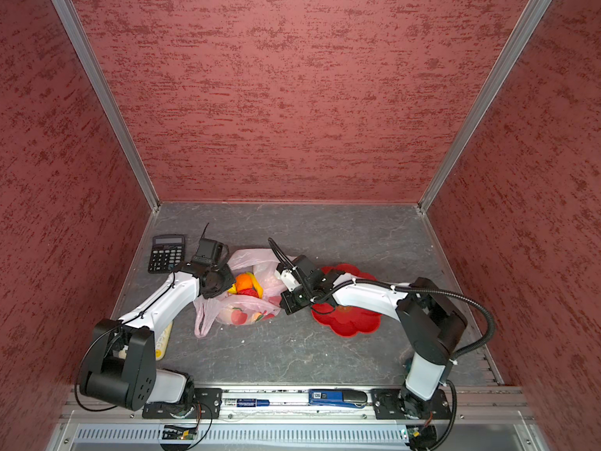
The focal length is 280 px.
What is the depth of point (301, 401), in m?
0.77
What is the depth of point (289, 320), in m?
0.91
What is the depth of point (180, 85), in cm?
87.7
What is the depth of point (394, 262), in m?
1.06
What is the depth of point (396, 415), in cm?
73.8
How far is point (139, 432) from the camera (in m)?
0.72
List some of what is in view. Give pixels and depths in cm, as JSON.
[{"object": "perforated metal front rail", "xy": [208, 434], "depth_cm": 71.6}]
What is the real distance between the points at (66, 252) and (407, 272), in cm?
107.3
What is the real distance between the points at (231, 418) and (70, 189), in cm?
74.5
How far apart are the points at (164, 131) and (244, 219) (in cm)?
44.5
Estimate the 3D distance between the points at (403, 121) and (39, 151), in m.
1.06
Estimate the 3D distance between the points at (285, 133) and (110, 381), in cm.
86.0
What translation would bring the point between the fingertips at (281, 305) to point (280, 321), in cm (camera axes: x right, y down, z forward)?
-0.2, 5.4, 0.8
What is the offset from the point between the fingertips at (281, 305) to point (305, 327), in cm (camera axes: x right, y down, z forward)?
7.8, 7.0, -0.2
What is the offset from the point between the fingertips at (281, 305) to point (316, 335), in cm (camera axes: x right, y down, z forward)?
11.0, 8.7, -2.1
